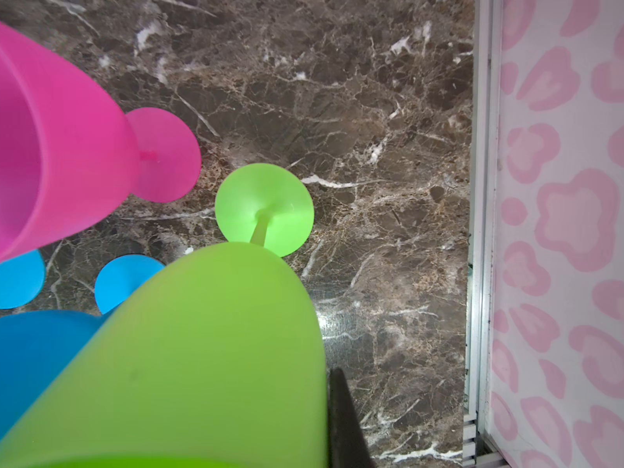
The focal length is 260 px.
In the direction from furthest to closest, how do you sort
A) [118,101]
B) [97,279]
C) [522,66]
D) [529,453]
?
[529,453]
[522,66]
[97,279]
[118,101]

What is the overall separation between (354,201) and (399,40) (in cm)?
14.4

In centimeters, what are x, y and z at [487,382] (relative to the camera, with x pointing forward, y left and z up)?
(36.9, -25.6, -20.3)

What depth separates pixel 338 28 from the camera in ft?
0.763

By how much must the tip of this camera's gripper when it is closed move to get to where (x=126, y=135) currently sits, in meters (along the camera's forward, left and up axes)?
(0.037, 0.093, 0.095)

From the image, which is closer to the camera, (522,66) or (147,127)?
(147,127)

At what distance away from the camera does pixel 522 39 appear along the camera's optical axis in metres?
0.273

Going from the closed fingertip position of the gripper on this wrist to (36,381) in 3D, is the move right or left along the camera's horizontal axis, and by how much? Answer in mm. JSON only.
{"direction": "left", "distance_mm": 126}

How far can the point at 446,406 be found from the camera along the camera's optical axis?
0.325 m

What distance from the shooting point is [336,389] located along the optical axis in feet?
0.257

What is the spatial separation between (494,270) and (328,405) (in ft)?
1.206

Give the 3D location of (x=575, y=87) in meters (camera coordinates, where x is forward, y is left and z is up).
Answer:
(0.231, -0.243, 0.127)

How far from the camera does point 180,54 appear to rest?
226 millimetres

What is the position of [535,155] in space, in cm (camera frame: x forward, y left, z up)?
(27.5, -24.5, 8.1)

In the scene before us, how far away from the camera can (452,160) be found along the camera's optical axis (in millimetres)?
265

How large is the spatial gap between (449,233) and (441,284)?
5.6 centimetres

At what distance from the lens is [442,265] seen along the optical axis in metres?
0.287

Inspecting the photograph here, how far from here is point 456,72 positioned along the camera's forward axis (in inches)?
9.79

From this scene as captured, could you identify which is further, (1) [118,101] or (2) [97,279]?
(2) [97,279]

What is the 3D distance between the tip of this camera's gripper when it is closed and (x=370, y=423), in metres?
0.289

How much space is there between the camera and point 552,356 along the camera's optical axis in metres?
0.286

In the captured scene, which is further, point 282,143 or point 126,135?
point 282,143

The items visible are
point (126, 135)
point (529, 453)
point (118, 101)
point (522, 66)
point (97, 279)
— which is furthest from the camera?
point (529, 453)

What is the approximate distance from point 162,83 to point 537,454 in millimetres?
573

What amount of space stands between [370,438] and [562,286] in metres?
0.275

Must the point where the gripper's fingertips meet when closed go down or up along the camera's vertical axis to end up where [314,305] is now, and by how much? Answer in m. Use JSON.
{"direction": "down", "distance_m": 0.021}

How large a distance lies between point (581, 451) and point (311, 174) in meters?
0.398
